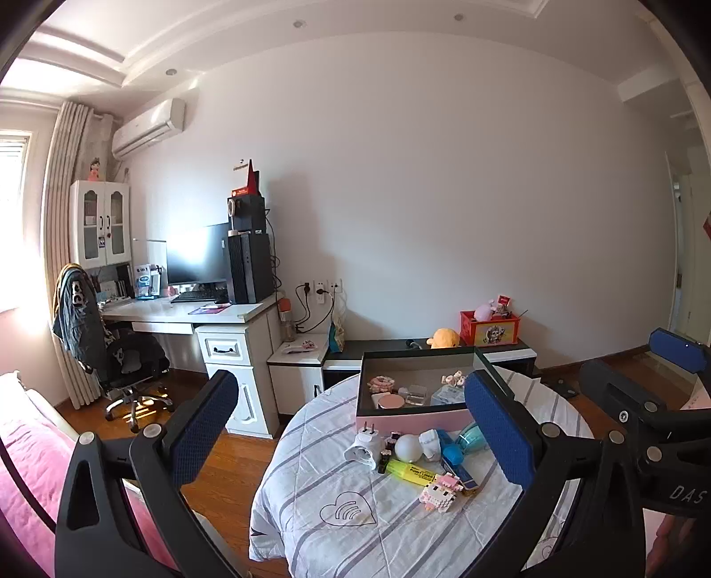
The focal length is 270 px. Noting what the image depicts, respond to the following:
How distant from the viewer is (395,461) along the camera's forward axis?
1.105 feet

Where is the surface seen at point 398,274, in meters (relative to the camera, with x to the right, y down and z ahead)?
(0.293, -0.109, 1.602)

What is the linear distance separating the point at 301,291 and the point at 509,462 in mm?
1644

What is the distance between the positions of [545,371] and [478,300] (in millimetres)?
837

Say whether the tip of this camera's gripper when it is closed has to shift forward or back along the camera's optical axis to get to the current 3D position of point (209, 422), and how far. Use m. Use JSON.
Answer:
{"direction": "back", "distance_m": 0.051}

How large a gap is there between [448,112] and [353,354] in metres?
1.62

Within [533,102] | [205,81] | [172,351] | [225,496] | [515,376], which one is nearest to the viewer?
[515,376]

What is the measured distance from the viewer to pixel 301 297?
167.4 cm

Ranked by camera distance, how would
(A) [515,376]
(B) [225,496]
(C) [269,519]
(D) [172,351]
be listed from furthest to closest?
(D) [172,351], (B) [225,496], (A) [515,376], (C) [269,519]

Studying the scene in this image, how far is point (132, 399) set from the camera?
1.32 meters

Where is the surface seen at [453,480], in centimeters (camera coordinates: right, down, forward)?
(13.2, 23.9, 27.0)

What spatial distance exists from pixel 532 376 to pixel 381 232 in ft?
4.02

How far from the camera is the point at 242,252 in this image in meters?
1.33

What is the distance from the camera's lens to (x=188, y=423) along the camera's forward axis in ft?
0.23

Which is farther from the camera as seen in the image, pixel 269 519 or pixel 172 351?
pixel 172 351

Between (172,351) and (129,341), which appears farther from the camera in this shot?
(172,351)

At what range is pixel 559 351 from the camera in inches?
61.55

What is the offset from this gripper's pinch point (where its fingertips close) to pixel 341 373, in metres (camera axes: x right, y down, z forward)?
(-0.037, 0.378, 1.227)

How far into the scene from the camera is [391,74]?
1374 mm

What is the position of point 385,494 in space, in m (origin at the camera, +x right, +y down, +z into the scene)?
(0.049, 0.268, 0.289)

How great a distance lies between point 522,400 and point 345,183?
145.2 centimetres

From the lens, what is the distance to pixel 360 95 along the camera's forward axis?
1.43 metres

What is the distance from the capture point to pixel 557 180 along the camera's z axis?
1.36 meters

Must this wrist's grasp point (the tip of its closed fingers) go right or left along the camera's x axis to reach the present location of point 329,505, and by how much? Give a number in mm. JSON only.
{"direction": "left", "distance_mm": 25}

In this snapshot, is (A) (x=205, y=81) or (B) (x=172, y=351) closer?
(A) (x=205, y=81)

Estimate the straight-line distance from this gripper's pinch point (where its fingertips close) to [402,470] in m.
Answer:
0.29

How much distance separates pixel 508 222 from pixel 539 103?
3.396ft
